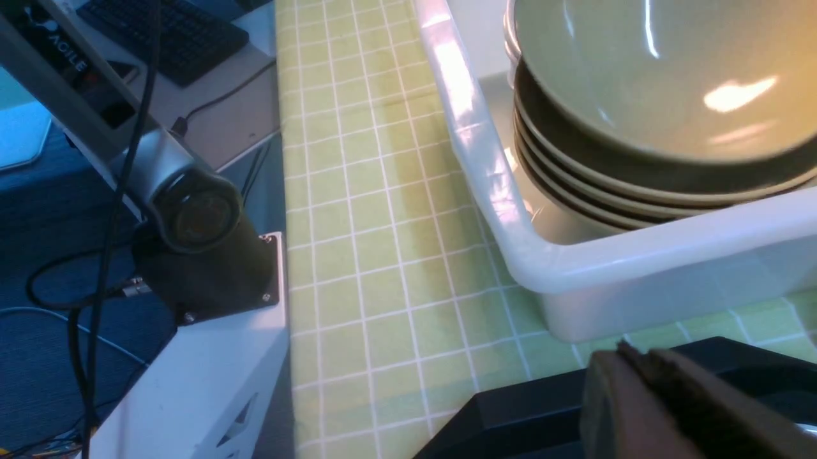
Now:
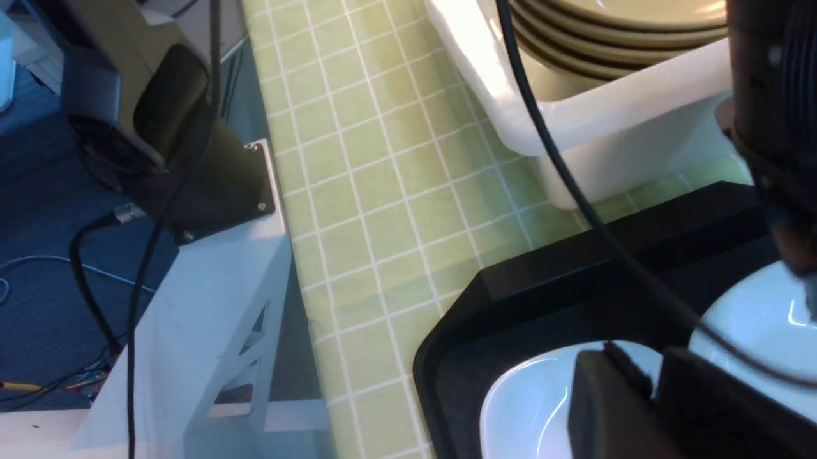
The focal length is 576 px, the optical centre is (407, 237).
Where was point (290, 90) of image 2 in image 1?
[312, 189]
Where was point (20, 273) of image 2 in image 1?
[9, 323]
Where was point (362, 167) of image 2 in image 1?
[370, 272]
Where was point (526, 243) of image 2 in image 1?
[524, 372]
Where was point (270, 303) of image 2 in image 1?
[258, 395]
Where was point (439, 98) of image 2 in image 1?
[452, 216]
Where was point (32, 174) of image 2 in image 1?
[43, 226]
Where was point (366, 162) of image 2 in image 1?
[375, 267]
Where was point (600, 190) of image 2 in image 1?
[600, 328]
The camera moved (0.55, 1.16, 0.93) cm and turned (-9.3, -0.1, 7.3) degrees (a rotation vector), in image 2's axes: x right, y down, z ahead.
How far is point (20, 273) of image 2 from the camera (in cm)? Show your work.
Same point in image 1: (9, 323)
Lens distortion: small
Corrected for the turn = (9, 323) rotated by (9.3, 0.1, -7.3) degrees = (26, 278)
Parallax in x = 26 - 20 = 6 px, too small to triangulate
Depth by eye ≈ 149.2 cm
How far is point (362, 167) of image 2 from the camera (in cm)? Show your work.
Same point in image 1: (370, 272)
Lens distortion: small
Corrected for the turn = (370, 272) rotated by (9.3, 0.1, -7.3) degrees = (370, 183)
Parallax in y = 183 - 167 = 16 px
Pixels from centre = 183 - 237 = -54 px
Depth = (focal length · move down - pixels from centre · move ahead) / parallax = (576 · 1.16 - (-54) · 0.93) / 16 = (668.16 - (-50.22)) / 16 = 718.38 / 16 = 44.9 cm
